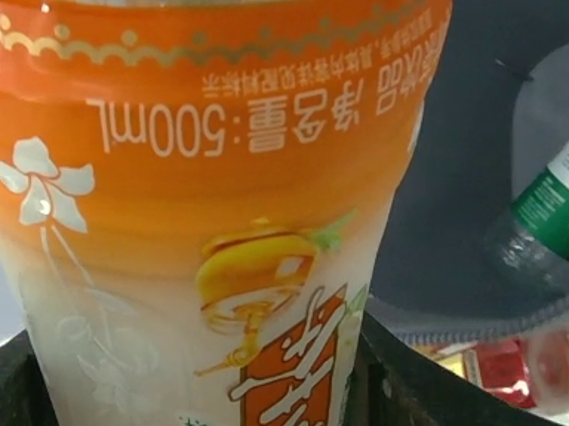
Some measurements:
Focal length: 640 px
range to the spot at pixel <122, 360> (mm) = 86
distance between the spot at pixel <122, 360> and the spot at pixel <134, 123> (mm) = 38
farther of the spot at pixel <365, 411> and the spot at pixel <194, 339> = spot at pixel <365, 411>
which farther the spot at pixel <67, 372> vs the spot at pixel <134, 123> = spot at pixel <67, 372>
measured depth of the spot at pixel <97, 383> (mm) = 92
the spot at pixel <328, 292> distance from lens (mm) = 86
